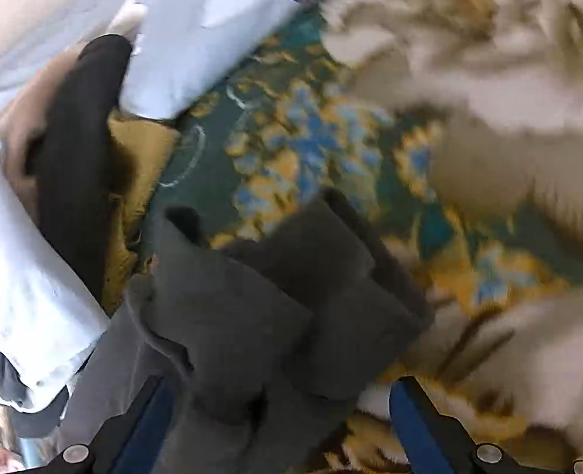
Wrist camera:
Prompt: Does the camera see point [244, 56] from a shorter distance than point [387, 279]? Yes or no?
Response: no

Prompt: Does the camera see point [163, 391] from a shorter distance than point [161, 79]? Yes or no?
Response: yes

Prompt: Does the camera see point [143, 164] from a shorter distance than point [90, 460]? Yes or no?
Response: no

